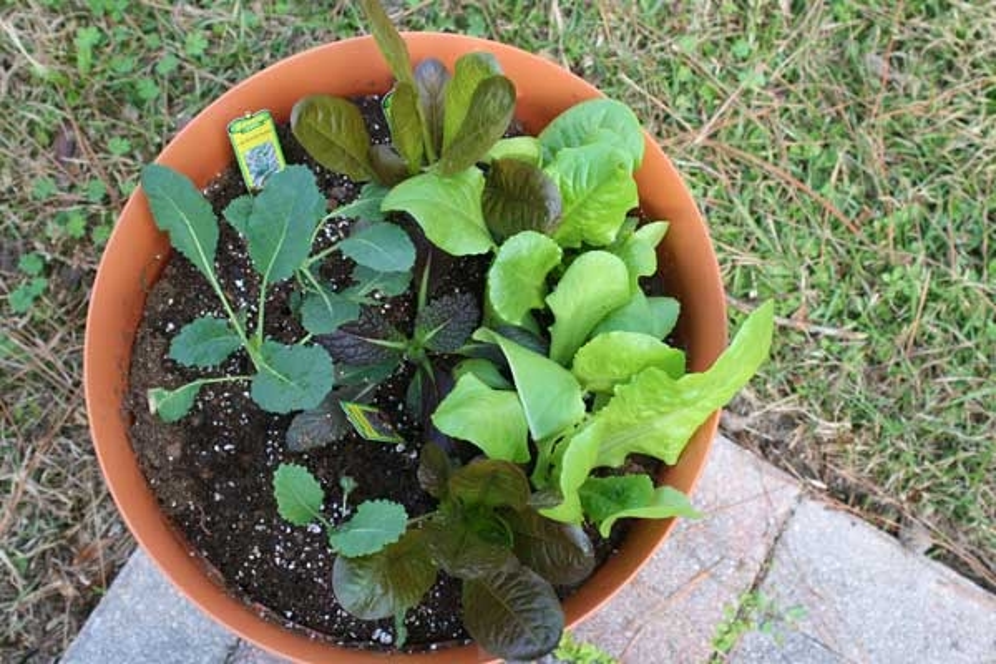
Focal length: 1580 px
Input: What's the camera's distance to the serrated leaf near (183, 214)? Give it in centimeters.
Output: Roughly 98 centimeters.
Input: Which object, the broad green leaf near (676, 400) or point (902, 478), has more distance to the camera?
Output: Point (902, 478).
Input: Which is closer: point (703, 561), the plastic plant tag near (256, 148)?
Output: The plastic plant tag near (256, 148).
Input: Measure the straight-line distance from the serrated leaf near (183, 214) to the broad green leaf near (676, 400). Give it in centimeters.
Output: Roughly 33 centimeters.
Input: Estimate the distance from the camera to point (108, 527). Give it in centimeters.
Output: Roughly 122 centimeters.
Input: please estimate depth for point (65, 234)
Give it in centimeters.
Output: Roughly 124 centimeters.
Input: Work out how far the plastic plant tag near (256, 148) is from point (108, 527). Give it in centimeters.
Output: Roughly 36 centimeters.
